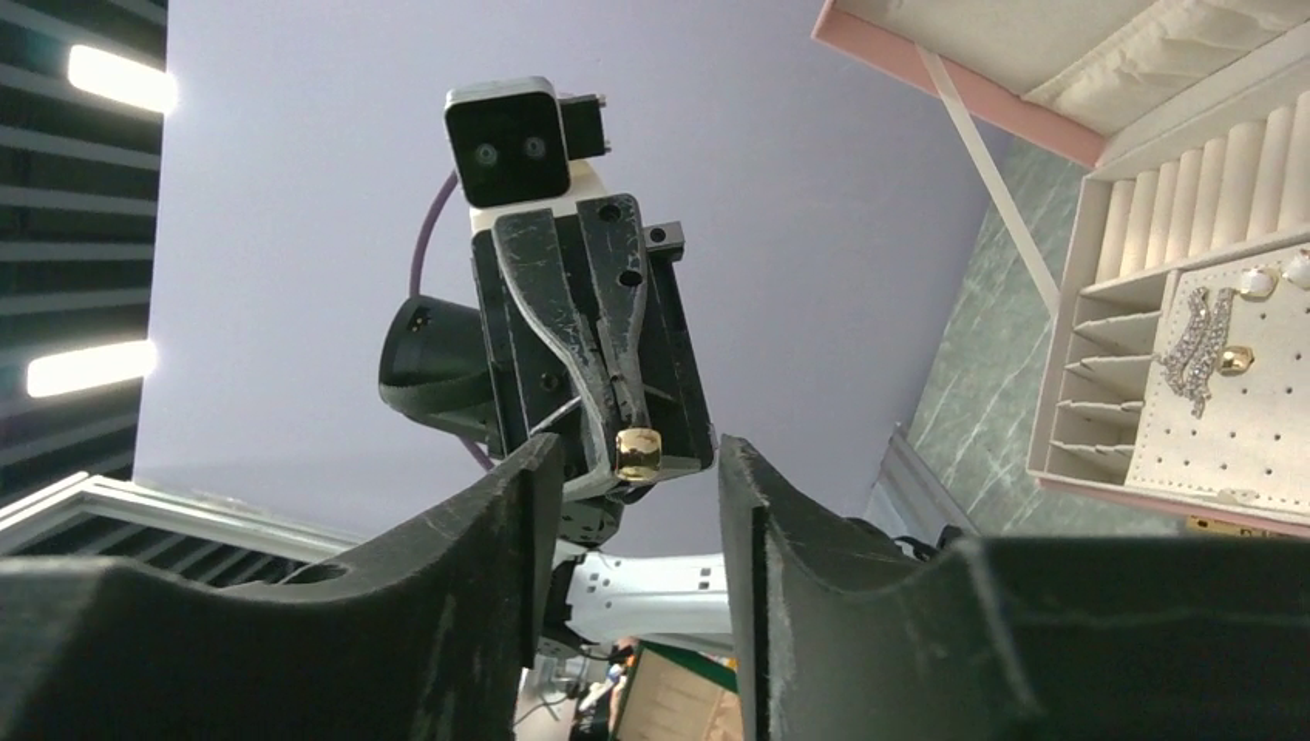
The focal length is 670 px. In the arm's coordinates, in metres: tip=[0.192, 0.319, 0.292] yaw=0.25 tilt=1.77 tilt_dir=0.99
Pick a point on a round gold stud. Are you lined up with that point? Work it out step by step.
Round gold stud: pixel (638, 443)
Going straight down, the gripper lands at: (641, 451)
Offset right in the image ≈ 0.002 m
Offset up in the image ≈ -0.001 m
Image right, in the arm's axes = (cos(yaw), sin(yaw)) = (cos(0.25), sin(0.25)) = (0.969, 0.247)
Image up, in the arm's axes = (-sin(yaw), cos(yaw)) = (-0.247, 0.969)
Move = offset right × image right + offset up × image up = 0.002 × (0.969, 0.247) + (-0.001) × (-0.247, 0.969) = (0.002, 0.000) m
New position = tip + move = (0.192, 0.319) + (0.002, 0.000) = (0.194, 0.319) m
Length of the move = √(0.002² + 0.000²) = 0.002 m
Lined up (within 0.02 m)? 0.002 < 0.02, so yes
